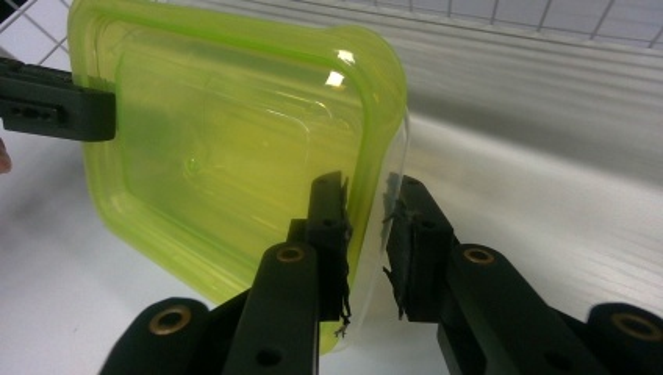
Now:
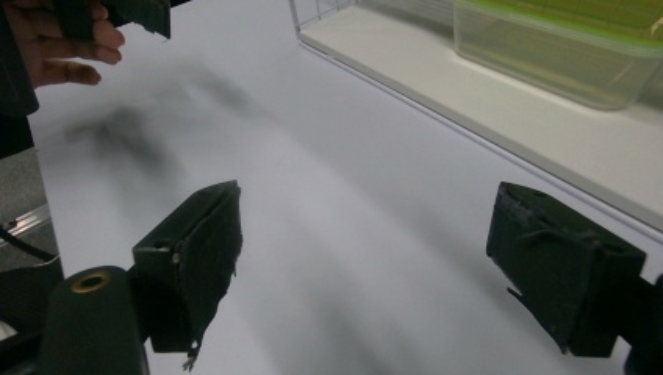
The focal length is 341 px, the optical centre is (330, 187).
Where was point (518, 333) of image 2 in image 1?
out of view
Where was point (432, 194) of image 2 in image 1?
hidden
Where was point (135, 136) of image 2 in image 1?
out of view
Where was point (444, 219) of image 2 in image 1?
hidden
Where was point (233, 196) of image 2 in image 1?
on the gripper
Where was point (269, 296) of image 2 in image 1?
out of view
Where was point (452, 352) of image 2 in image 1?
out of view
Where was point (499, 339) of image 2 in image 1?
out of view
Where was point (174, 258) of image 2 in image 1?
on the gripper
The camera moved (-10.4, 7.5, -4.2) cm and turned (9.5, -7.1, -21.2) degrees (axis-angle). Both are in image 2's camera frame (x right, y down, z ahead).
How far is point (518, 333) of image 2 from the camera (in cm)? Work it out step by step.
Match in image 1: out of view, so can't triangulate
Depth by eye ≈ 14.8 cm
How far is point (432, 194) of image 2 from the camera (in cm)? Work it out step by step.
Match in image 1: hidden, so can't triangulate
Depth by eye ≈ 20.3 cm
